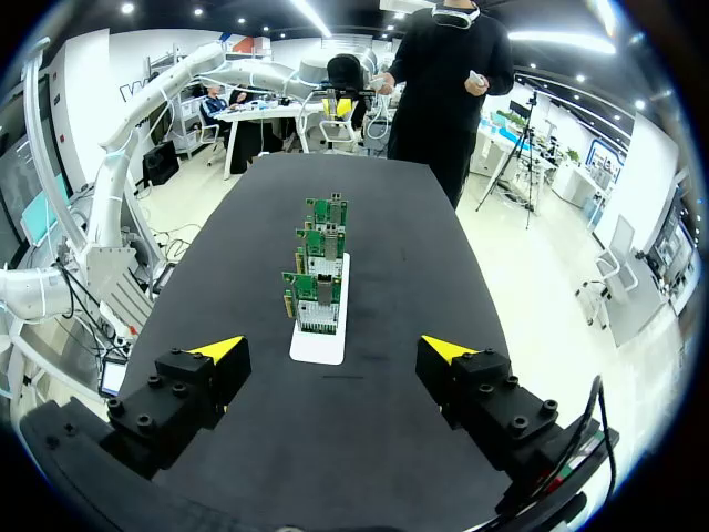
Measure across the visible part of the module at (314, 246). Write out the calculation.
Actual span ≈ 19.4 cm
Endpoints: (307, 331), (319, 200)
Span in the image = sqrt((319 - 307)^2 + (331 - 200)^2) = 132 px
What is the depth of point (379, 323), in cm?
36.9
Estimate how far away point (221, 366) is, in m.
0.082
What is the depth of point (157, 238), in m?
1.662
